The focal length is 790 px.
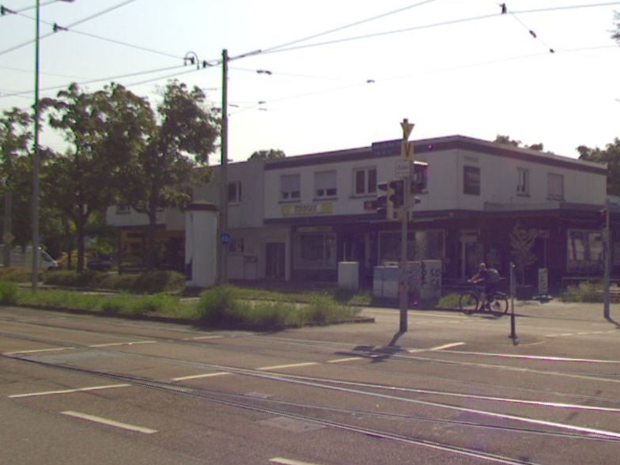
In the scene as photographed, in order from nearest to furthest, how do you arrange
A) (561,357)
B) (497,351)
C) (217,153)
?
(561,357), (497,351), (217,153)

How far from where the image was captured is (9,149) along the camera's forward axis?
4545 centimetres

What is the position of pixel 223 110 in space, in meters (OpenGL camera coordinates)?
(-3.84, 5.37, -36.68)

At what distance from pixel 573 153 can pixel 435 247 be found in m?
21.6

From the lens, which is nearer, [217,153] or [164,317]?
[164,317]

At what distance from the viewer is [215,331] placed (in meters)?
18.1

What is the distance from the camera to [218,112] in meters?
37.1

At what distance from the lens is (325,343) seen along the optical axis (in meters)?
15.3

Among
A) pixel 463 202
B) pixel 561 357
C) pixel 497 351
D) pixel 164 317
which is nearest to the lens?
pixel 561 357

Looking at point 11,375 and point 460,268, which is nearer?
point 11,375

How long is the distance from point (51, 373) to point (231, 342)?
177 inches

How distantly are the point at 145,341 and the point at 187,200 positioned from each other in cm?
3150

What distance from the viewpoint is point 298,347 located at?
1467 centimetres

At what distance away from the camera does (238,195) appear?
156ft

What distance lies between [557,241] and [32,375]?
93.2ft

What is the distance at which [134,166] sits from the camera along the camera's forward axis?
42.1 metres

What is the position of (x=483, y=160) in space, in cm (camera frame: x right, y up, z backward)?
(814, 327, -3624)

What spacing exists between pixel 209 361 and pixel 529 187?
29.4 m

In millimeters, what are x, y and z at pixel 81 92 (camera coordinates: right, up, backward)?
(-13016, 7902, -47766)

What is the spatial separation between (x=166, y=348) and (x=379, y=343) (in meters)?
3.92

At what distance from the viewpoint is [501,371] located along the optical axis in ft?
37.0

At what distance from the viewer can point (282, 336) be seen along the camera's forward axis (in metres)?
16.7
